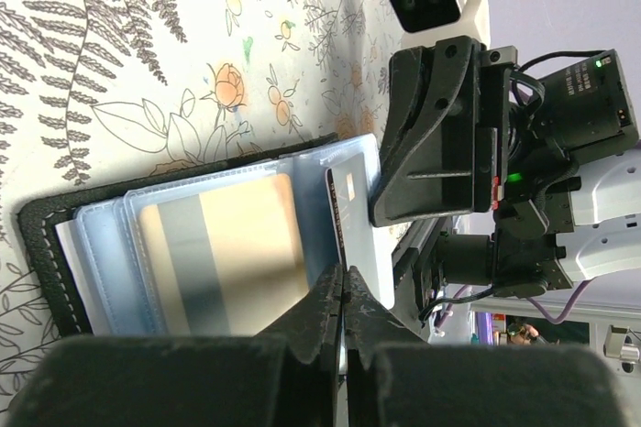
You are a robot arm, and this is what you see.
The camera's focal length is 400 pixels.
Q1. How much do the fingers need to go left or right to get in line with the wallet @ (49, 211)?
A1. Laterally, the wallet @ (49, 211) lies away from the gripper tips by 7.0 centimetres to the left.

